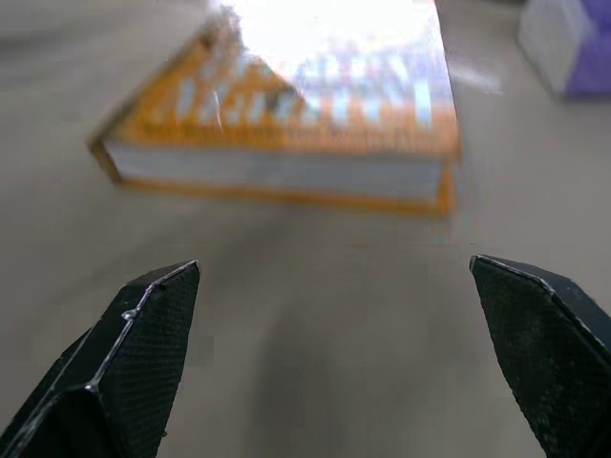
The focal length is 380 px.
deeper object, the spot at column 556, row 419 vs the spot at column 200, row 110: The spot at column 200, row 110.
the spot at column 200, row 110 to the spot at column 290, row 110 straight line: 4 cm.
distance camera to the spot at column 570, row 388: 6 cm.
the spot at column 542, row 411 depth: 7 cm.
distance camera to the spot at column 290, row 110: 17 cm.
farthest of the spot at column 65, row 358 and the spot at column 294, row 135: The spot at column 294, row 135.
